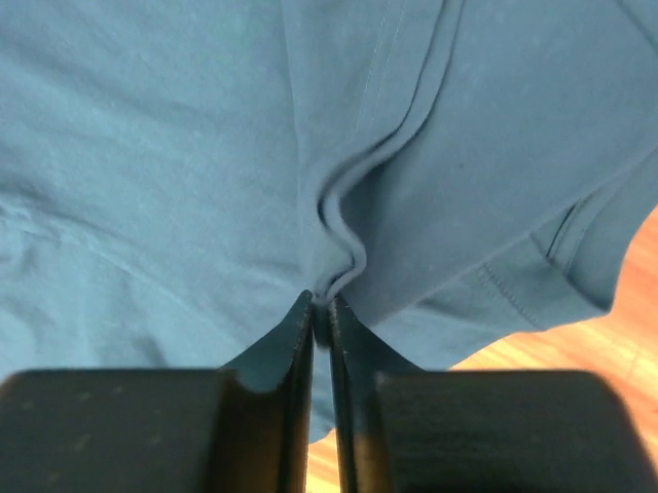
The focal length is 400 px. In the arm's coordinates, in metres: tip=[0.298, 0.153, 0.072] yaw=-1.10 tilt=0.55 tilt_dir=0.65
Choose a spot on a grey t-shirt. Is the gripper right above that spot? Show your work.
Grey t-shirt: at (442, 161)
Spot straight below the gripper: (325, 282)
Offset right in the picture ≈ 0.049 m
Offset up in the picture ≈ 0.046 m
Picture right, in the arm's axes = (cos(yaw), sin(yaw)) = (cos(-1.10), sin(-1.10)) = (0.454, -0.891)
Picture up, in the arm's axes = (-sin(yaw), cos(yaw)) = (0.891, 0.454)
Move = offset right × picture right + offset up × picture up = 0.049 × (0.454, -0.891) + 0.046 × (0.891, 0.454) = (0.063, -0.023) m
Target = tip + move = (0.298, 0.153) + (0.063, -0.023) = (0.361, 0.130) m
Distance to move = √(0.063² + (-0.023)²) = 0.067 m
Lined up (within 0.02 m)? 0.067 ≥ 0.02, so no
